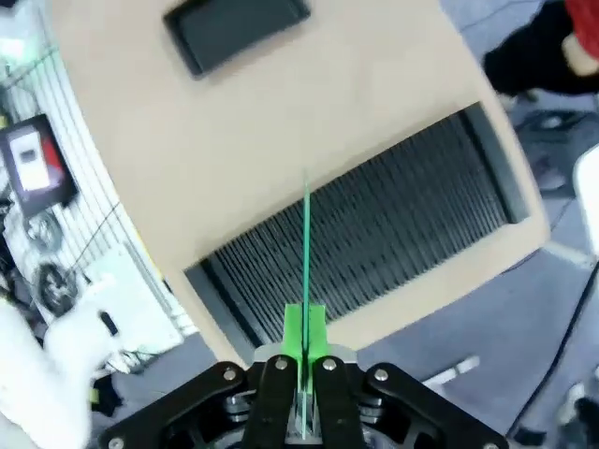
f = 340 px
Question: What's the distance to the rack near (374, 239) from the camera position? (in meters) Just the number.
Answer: 0.452

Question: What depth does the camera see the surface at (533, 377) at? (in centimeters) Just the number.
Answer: 143.3

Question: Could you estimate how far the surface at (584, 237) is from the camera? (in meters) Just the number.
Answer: 1.265

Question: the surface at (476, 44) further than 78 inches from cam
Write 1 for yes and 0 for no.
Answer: 0

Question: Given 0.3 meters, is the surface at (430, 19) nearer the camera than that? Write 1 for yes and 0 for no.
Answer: 0

